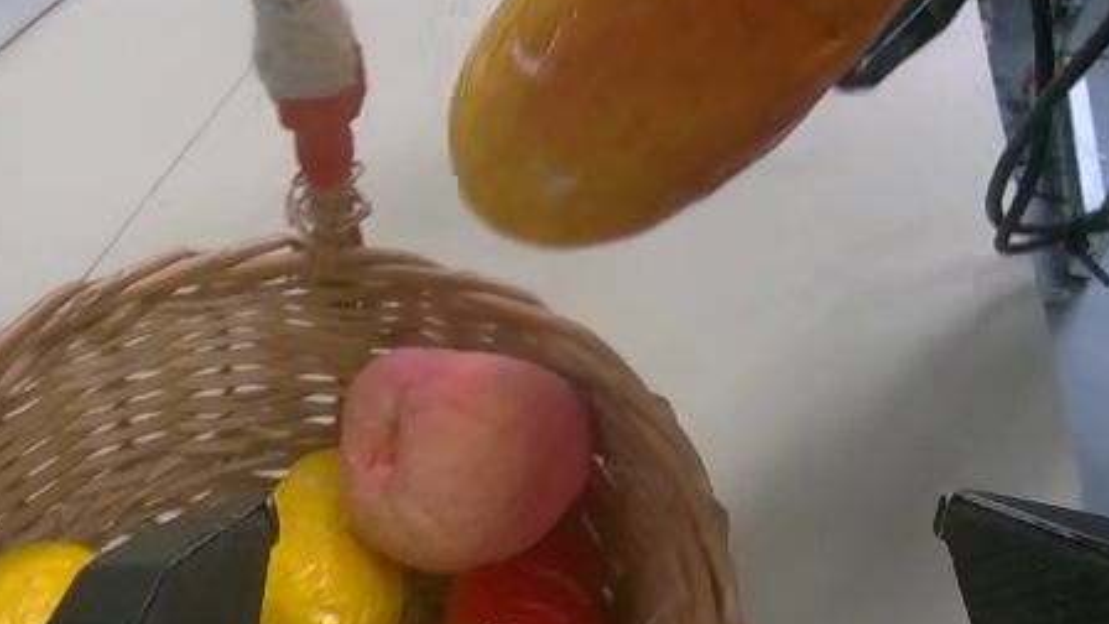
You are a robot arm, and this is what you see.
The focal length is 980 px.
Is the round pink peach thinner than 10 centimetres in width?
1: Yes 2: No
Answer: 1
Picture-wise, does getting the yellow lemon-like fruit near (335,595) to the round pink peach require moving it down or up?
1: up 2: down
Answer: 1
